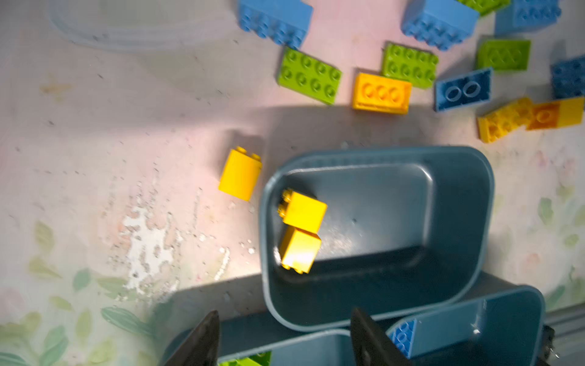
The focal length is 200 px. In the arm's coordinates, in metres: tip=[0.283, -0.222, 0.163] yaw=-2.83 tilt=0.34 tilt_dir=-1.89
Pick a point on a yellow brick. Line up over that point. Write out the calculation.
Yellow brick: pixel (242, 166)
Where the gripper would land: (262, 242)
Error right in the picture ≈ -0.014 m
Error up in the picture ≈ 0.058 m
Picture right, in the arm's axes = (cos(yaw), sin(yaw)) = (cos(-2.83), sin(-2.83)) = (-0.952, -0.307)
Picture up, in the arm's axes = (-sin(yaw), cos(yaw)) = (0.307, -0.952)
Move = error right · picture right + error up · picture up = -0.014 · (-0.952, -0.307) + 0.058 · (0.307, -0.952) = (0.031, -0.051) m
Target = tip + move = (0.283, -0.222) + (0.031, -0.051) = (0.314, -0.273) m
Distance to move = √(0.031² + (-0.051)²) = 0.060 m
Lined up already (within 0.02 m)? 0.060 ≥ 0.02, so no
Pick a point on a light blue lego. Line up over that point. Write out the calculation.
Light blue lego: pixel (439, 22)
Where the gripper would land: (262, 242)
Error right in the picture ≈ 0.190 m
Error up in the picture ≈ 0.195 m
Picture right, in the arm's axes = (cos(yaw), sin(yaw)) = (cos(-2.83), sin(-2.83)) = (-0.952, -0.307)
Picture up, in the arm's axes = (-sin(yaw), cos(yaw)) = (0.307, -0.952)
Move = error right · picture right + error up · picture up = 0.190 · (-0.952, -0.307) + 0.195 · (0.307, -0.952) = (-0.121, -0.244) m
Target = tip + move = (0.283, -0.222) + (-0.121, -0.244) = (0.162, -0.466) m
Distance to move = √((-0.121)² + (-0.244)²) = 0.272 m
Lined up already (within 0.02 m)? 0.272 ≥ 0.02, so no
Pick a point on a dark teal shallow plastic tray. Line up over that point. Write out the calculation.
Dark teal shallow plastic tray: pixel (403, 233)
Where the gripper would land: (262, 242)
Error right in the picture ≈ 0.201 m
Error up in the picture ≈ -0.029 m (measured in the arm's xy plane; from this camera angle, the point appears above the landing spot)
Picture right, in the arm's axes = (cos(yaw), sin(yaw)) = (cos(-2.83), sin(-2.83)) = (-0.952, -0.307)
Picture up, in the arm's axes = (-sin(yaw), cos(yaw)) = (0.307, -0.952)
Move = error right · picture right + error up · picture up = 0.201 · (-0.952, -0.307) + (-0.029) · (0.307, -0.952) = (-0.200, -0.034) m
Target = tip + move = (0.283, -0.222) + (-0.200, -0.034) = (0.083, -0.256) m
Distance to move = √((-0.200)² + (-0.034)²) = 0.203 m
Lined up already (within 0.02 m)? 0.203 ≥ 0.02, so no
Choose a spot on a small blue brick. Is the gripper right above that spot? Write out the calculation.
Small blue brick: pixel (464, 90)
Where the gripper would land: (262, 242)
Error right in the picture ≈ 0.240 m
Error up in the picture ≈ 0.138 m
Picture right, in the arm's axes = (cos(yaw), sin(yaw)) = (cos(-2.83), sin(-2.83)) = (-0.952, -0.307)
Picture up, in the arm's axes = (-sin(yaw), cos(yaw)) = (0.307, -0.952)
Move = error right · picture right + error up · picture up = 0.240 · (-0.952, -0.307) + 0.138 · (0.307, -0.952) = (-0.186, -0.205) m
Target = tip + move = (0.283, -0.222) + (-0.186, -0.205) = (0.097, -0.427) m
Distance to move = √((-0.186)² + (-0.205)²) = 0.277 m
Lined up (within 0.02 m)? 0.277 ≥ 0.02, so no
